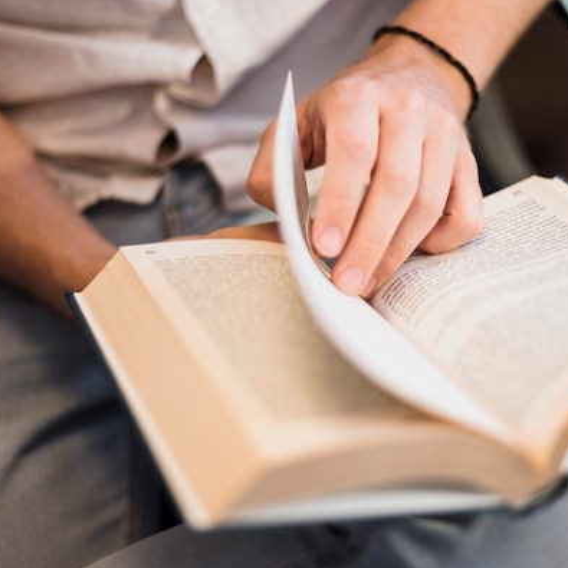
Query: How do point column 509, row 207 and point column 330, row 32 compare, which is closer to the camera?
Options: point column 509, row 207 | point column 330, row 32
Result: point column 509, row 207
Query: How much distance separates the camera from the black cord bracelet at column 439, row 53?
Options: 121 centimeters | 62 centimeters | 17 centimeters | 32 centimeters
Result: 62 centimeters
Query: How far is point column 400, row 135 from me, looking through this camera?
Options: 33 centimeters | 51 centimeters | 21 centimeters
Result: 51 centimeters
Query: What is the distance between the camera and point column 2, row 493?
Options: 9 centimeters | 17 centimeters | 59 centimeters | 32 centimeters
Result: 59 centimeters
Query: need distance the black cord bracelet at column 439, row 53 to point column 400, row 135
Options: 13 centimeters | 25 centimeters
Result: 13 centimeters
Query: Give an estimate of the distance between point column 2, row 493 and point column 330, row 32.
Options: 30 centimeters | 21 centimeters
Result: 30 centimeters
